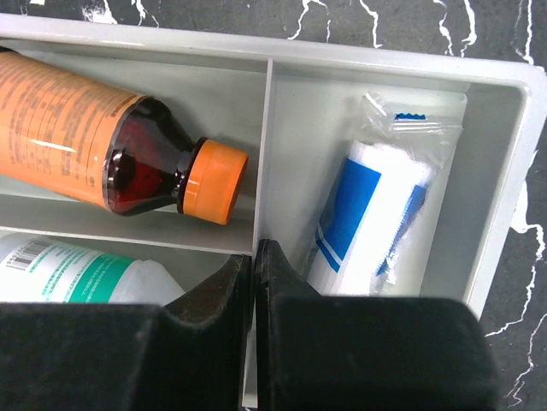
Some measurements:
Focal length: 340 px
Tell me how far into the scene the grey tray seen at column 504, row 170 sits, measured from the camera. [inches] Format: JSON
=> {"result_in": 4.4}
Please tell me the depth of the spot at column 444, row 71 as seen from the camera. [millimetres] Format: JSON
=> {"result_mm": 107}
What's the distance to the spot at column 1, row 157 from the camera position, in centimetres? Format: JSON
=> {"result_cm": 10.9}
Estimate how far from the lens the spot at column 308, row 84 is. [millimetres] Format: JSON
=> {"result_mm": 137}
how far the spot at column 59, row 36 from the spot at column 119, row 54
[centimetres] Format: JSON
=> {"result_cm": 1.9}
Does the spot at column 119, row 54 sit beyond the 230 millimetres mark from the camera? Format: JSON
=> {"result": false}
